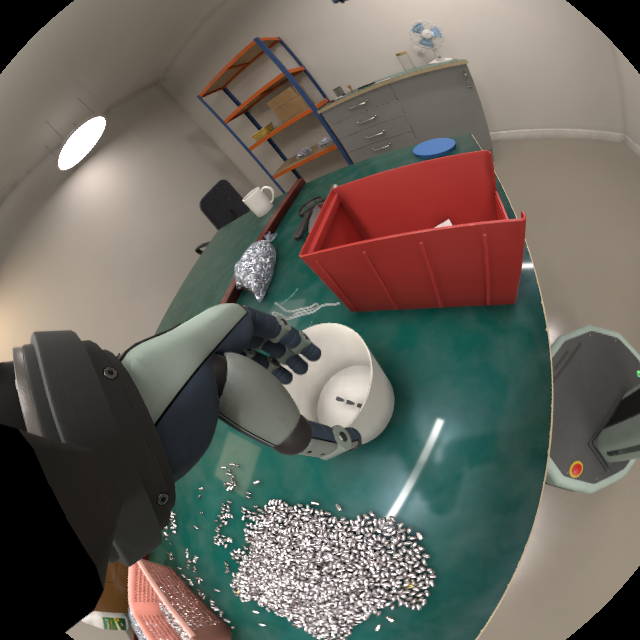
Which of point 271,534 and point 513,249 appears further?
point 271,534

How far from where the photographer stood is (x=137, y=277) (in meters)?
1.825

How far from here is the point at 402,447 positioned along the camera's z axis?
0.709 feet

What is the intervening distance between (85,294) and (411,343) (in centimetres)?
243.7

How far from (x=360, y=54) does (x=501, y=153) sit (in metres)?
1.521

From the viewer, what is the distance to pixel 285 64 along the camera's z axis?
139.3 centimetres

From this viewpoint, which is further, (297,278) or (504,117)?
(504,117)

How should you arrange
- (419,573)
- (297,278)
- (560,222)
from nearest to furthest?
(419,573), (297,278), (560,222)

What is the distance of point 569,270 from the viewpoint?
2.357ft

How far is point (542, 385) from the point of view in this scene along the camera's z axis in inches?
6.36

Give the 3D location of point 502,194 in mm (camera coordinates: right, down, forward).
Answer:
(316, -217, 298)

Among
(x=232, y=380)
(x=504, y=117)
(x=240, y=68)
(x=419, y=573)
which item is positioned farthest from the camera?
(x=240, y=68)

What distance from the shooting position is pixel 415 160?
1.633 ft

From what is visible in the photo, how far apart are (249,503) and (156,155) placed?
10.114ft

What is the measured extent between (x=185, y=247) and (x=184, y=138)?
1.450 m

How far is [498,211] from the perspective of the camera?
0.233 meters

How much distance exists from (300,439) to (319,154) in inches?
96.64

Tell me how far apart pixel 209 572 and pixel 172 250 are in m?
2.587

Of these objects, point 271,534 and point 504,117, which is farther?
point 504,117

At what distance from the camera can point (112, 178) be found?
57.78 inches

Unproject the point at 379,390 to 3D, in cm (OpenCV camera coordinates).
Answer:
(5.1, 6.1, 19.9)

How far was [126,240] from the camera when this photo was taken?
1.703 m

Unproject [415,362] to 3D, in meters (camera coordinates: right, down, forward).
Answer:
(0.109, 0.048, 0.259)
